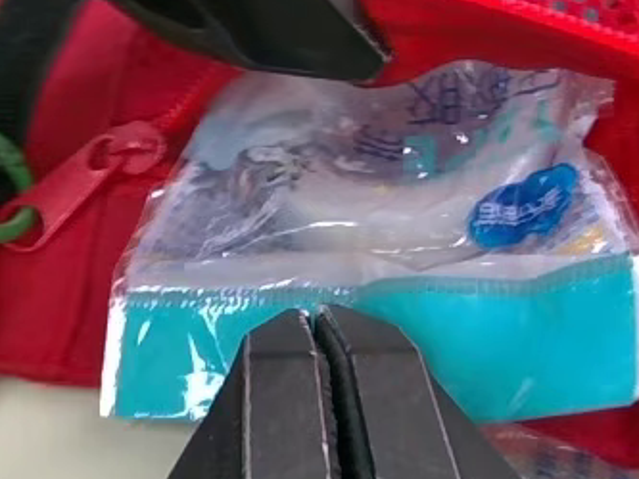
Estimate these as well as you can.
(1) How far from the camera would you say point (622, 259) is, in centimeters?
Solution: 9.3 centimeters.
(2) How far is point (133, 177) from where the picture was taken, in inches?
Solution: 5.2 inches.
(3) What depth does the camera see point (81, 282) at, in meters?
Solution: 0.123 meters.
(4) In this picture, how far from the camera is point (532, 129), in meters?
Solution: 0.115 meters.
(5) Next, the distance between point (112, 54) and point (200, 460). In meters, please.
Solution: 0.104 meters.
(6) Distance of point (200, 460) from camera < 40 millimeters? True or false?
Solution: False.
